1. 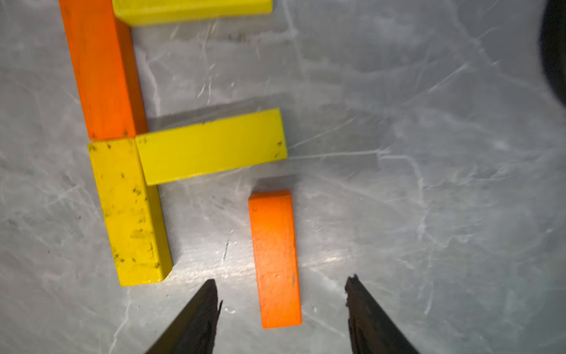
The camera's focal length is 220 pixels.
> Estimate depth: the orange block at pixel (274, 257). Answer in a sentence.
The camera is 14.7 cm from the orange block at pixel (274, 257).
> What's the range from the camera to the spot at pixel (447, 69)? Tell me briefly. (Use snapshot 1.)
14.3 cm or so.
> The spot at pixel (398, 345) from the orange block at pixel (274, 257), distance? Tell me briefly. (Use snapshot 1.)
Roughly 9.3 cm.
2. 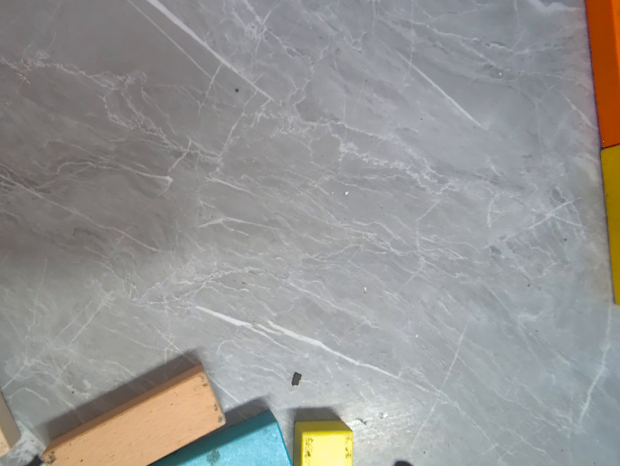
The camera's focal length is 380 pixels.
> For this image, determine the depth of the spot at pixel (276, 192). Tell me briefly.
About 21.4 cm.
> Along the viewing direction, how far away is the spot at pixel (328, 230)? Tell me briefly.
Somewhere near 22.3 cm.
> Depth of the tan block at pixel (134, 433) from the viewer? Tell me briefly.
16.7 cm, roughly.
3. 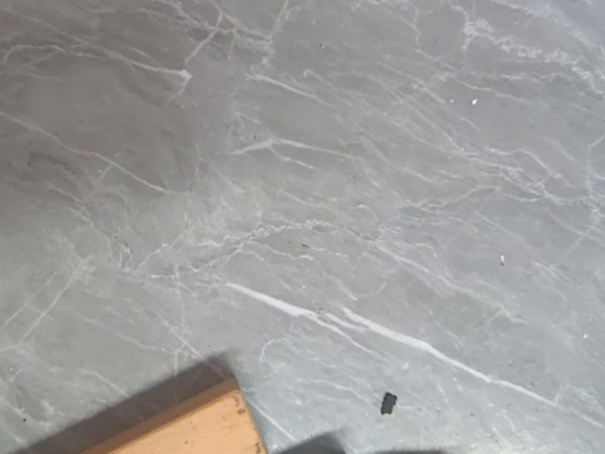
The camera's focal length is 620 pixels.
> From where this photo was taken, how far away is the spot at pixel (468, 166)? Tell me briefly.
Somewhere near 22.1 cm.
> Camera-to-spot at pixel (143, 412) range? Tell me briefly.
Estimated at 20.3 cm.
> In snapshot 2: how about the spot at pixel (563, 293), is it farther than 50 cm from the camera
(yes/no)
no
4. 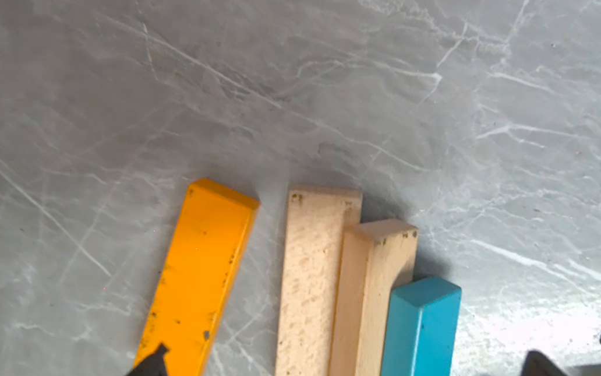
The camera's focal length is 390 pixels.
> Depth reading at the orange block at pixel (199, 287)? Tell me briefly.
I'd say 17.1 cm.
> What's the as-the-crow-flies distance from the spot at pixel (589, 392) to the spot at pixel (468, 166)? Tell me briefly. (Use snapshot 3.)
The distance is about 8.9 cm.
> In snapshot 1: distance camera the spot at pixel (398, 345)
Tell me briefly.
It's 6.3 cm away.
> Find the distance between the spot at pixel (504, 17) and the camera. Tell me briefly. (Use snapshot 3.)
Depth: 22.1 cm.
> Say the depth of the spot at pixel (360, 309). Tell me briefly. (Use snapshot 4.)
I'd say 14.9 cm.
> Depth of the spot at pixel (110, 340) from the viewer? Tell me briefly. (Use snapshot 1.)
Roughly 17.2 cm.
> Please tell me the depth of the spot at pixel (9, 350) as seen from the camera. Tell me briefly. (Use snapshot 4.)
The depth is 21.1 cm.
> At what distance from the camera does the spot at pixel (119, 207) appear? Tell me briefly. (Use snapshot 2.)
I'd say 18.5 cm.
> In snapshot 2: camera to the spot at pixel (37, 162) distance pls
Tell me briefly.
Estimated at 17.2 cm.
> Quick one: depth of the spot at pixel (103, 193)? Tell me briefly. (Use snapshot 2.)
Roughly 18.2 cm from the viewpoint.
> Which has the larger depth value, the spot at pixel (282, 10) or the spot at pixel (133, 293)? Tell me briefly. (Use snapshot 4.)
The spot at pixel (133, 293) is the more distant one.
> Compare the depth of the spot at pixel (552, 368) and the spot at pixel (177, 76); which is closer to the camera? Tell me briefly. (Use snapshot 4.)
The spot at pixel (552, 368) is in front.
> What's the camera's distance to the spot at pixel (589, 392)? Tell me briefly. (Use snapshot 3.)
It's 23.3 cm away.
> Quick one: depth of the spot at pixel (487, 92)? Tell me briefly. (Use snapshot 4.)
14.9 cm or so.
